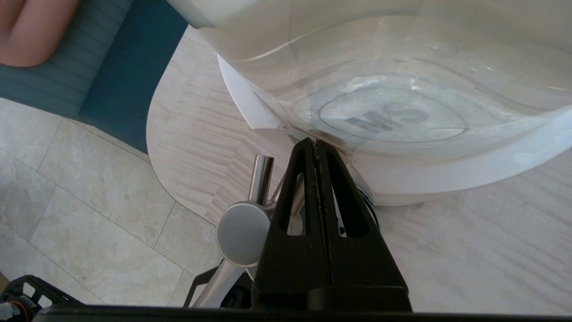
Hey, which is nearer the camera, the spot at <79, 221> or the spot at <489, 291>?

The spot at <489, 291>

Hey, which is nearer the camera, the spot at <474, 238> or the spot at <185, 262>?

The spot at <474, 238>

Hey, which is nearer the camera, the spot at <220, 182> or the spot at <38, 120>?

The spot at <220, 182>

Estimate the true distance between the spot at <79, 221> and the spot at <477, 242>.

About 181.8 centimetres

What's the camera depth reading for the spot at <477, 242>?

About 30.8 centimetres

